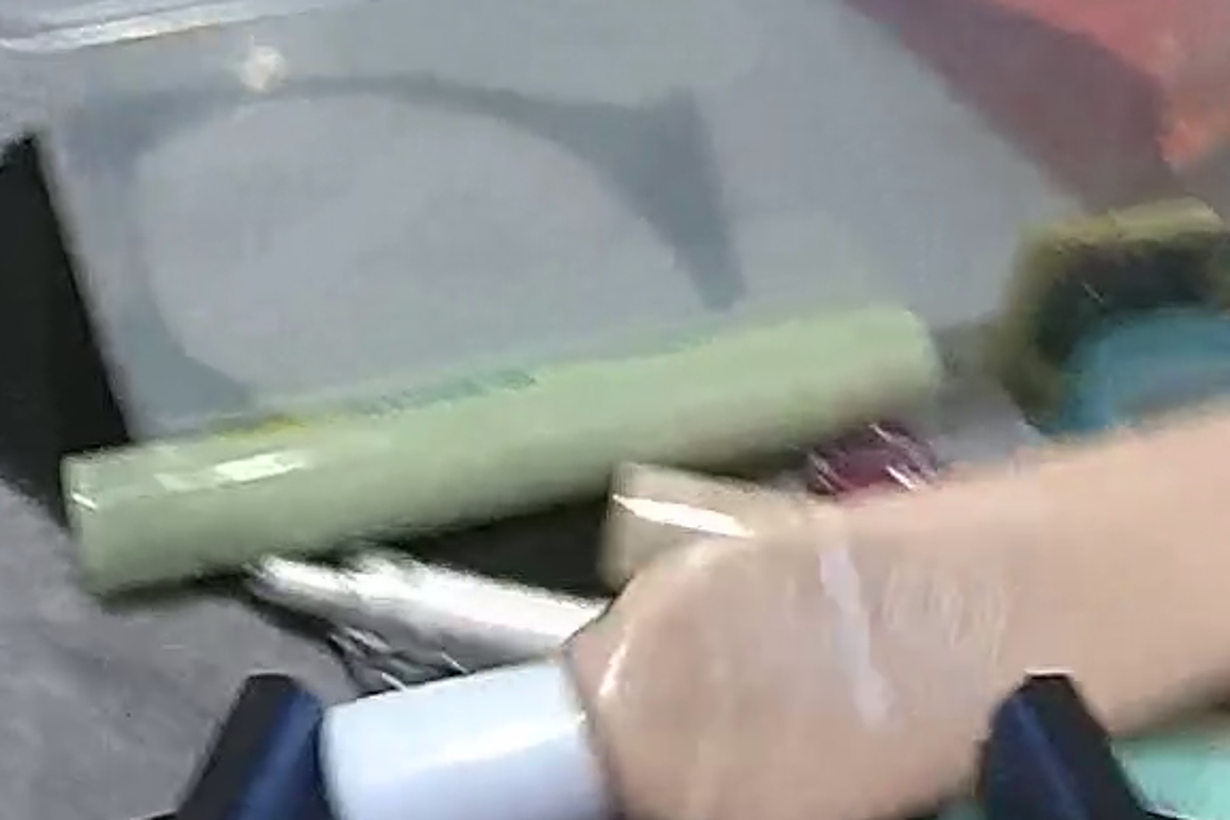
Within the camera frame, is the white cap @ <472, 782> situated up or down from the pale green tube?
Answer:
down
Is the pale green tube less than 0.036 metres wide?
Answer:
yes
